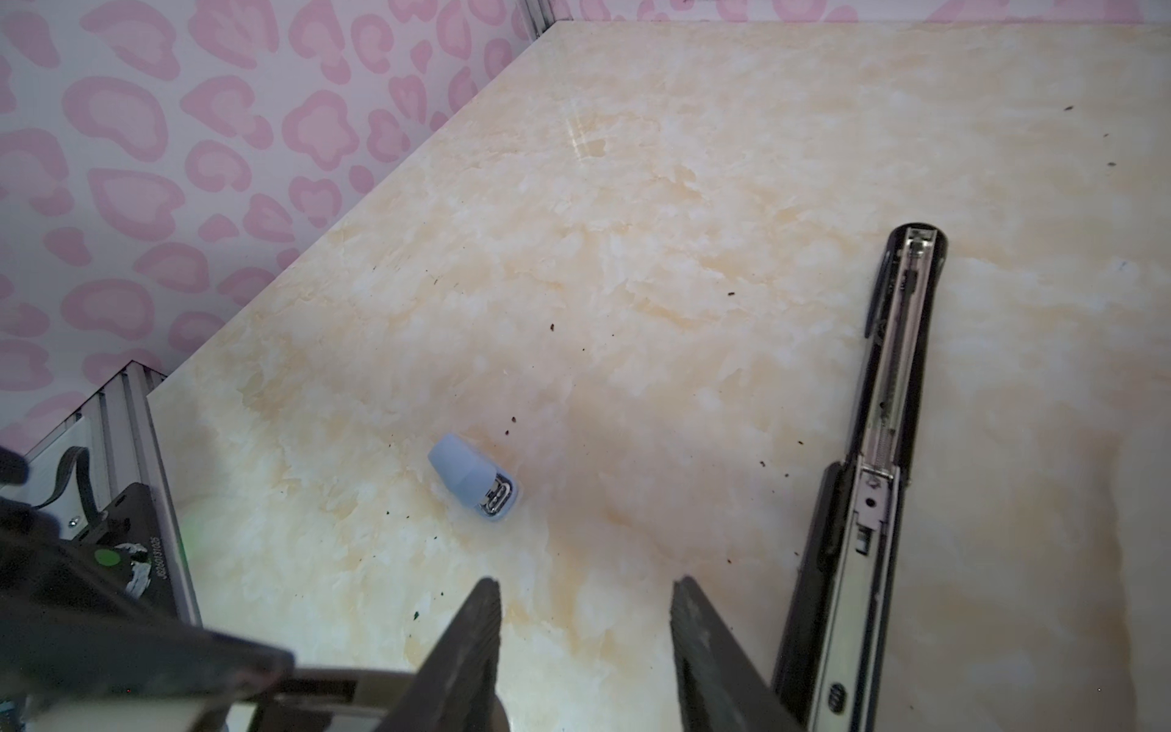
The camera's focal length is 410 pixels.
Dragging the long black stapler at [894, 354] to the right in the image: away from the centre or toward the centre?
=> away from the centre
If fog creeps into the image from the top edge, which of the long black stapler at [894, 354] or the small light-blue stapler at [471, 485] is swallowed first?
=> the long black stapler
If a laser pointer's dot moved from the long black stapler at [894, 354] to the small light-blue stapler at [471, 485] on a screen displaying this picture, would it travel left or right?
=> left
